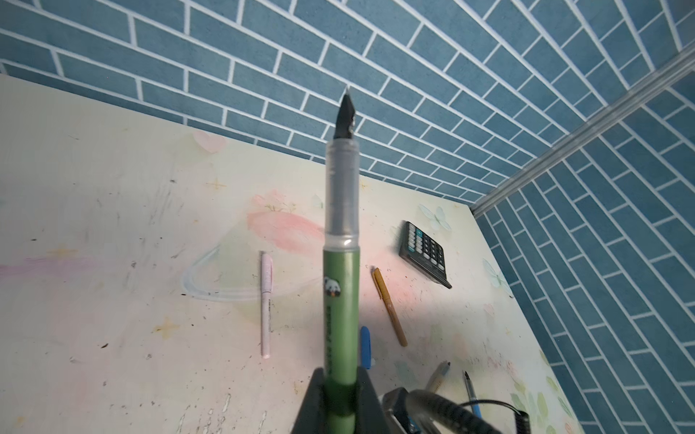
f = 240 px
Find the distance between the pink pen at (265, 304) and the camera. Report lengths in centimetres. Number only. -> 34.4
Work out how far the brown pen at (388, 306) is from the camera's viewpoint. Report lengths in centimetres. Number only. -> 44.7
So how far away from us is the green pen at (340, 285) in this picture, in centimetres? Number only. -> 7.4
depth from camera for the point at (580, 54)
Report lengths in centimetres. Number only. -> 47.0
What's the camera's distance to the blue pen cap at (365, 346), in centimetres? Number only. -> 38.1
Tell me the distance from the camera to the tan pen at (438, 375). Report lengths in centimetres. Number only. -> 42.7
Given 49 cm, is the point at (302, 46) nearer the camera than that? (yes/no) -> yes
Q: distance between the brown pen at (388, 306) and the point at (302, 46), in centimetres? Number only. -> 43.0
